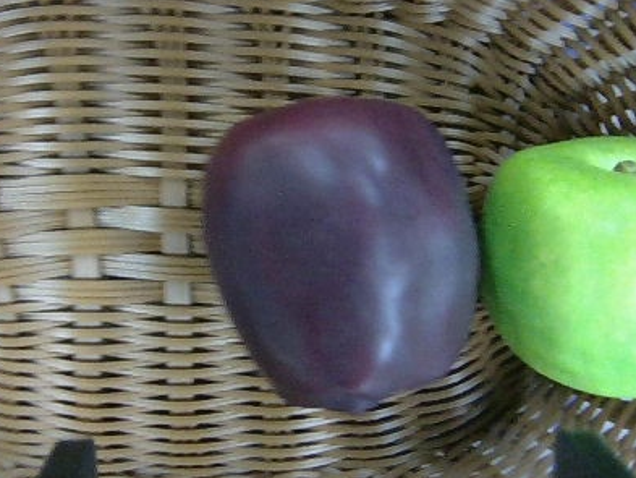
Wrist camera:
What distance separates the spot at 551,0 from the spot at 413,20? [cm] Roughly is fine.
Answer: It's about 5 cm.
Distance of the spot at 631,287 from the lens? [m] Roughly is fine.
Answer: 0.21 m from the camera.
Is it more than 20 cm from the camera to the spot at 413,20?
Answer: yes
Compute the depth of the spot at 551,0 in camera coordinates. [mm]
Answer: Somewhere near 242 mm.
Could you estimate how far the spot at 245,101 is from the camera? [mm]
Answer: It's about 249 mm away.
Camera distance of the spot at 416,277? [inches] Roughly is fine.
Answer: 8 in.
